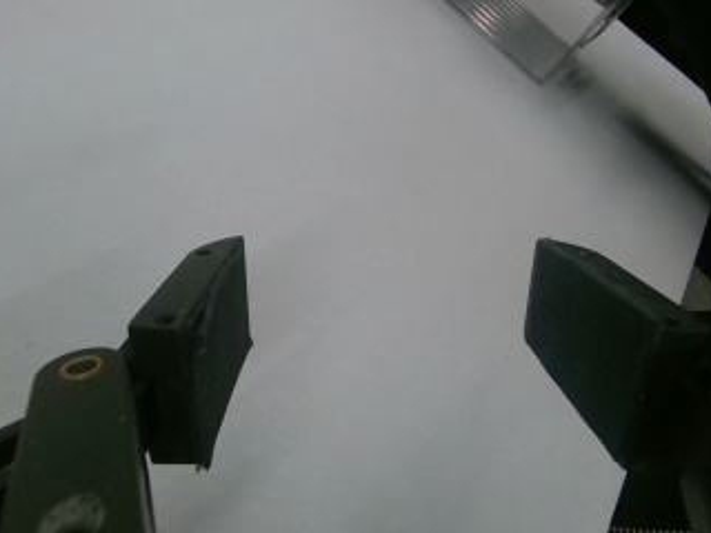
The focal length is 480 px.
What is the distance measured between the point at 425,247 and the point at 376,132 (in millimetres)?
70

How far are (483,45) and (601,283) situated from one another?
0.311 meters

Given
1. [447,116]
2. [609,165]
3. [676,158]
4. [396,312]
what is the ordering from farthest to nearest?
[676,158]
[609,165]
[447,116]
[396,312]

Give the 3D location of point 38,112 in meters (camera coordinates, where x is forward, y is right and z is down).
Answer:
(0.176, -0.119, -0.058)

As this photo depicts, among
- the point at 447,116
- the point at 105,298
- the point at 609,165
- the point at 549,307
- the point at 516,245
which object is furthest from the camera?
the point at 609,165

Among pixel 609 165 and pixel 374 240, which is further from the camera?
pixel 609 165

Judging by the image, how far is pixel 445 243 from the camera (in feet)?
0.762

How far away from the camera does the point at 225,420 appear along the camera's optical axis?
15.1 centimetres

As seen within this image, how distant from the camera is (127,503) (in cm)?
4.8

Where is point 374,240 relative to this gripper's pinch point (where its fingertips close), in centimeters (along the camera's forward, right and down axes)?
(10.2, 0.2, -1.3)

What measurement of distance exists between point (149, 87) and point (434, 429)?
182mm

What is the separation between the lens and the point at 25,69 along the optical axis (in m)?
0.182

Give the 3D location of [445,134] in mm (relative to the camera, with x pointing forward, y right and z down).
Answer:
(275, 51, -75)

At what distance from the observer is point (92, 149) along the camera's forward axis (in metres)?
0.177

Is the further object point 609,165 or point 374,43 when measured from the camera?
point 609,165

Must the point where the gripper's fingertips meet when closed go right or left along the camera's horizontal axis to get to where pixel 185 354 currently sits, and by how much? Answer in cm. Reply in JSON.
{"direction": "left", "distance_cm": 3.2}

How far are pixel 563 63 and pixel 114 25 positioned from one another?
0.305 m

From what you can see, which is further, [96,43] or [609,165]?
[609,165]

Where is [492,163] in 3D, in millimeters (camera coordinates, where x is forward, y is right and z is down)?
(280, 78, -59)

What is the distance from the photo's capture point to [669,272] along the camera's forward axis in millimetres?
302

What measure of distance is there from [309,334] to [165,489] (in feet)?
0.227

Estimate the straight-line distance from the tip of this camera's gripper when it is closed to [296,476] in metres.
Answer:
0.080

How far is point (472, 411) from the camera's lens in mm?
191

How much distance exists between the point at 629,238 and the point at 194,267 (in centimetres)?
29.2

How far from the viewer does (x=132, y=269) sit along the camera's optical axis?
16.2 centimetres

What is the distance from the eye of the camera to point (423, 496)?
165mm

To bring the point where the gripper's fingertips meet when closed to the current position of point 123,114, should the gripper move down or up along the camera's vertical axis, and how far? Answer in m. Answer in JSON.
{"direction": "up", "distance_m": 0.064}
